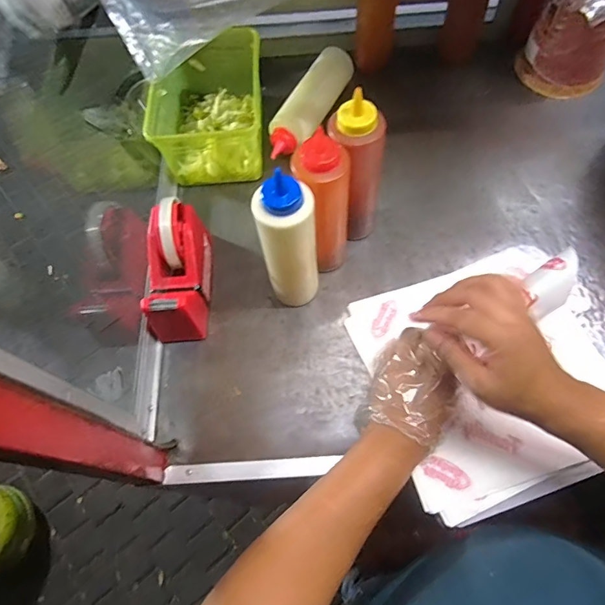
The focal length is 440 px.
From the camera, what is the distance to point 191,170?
2.117ft

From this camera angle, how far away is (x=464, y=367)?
37.7 cm

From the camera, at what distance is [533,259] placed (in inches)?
22.10

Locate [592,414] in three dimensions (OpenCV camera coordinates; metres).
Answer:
(0.236, 0.092, 0.347)

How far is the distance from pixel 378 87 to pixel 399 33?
0.137 m

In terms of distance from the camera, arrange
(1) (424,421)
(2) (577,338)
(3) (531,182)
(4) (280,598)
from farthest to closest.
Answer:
(3) (531,182) > (2) (577,338) > (1) (424,421) > (4) (280,598)

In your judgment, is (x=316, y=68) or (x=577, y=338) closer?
(x=577, y=338)

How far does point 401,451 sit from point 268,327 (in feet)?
0.741

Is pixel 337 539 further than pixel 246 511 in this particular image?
No

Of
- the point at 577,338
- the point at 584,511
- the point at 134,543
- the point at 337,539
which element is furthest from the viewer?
the point at 134,543

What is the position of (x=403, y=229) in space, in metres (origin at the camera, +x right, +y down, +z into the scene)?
(0.140, -0.101, 0.604)

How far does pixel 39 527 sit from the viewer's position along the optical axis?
4.561ft

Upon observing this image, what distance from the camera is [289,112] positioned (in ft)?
2.091

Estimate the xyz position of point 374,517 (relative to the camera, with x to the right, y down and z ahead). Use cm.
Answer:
(6.7, 20.1, 40.2)

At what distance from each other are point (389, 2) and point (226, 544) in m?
1.489

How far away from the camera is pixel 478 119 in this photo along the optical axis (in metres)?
0.678

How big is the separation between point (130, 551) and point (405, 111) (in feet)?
4.753

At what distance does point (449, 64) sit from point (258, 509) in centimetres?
132.4

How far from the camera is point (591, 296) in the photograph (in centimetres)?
54.1

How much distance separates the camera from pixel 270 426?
50.5 centimetres

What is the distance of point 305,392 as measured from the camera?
0.518 metres

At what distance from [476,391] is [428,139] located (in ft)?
1.419
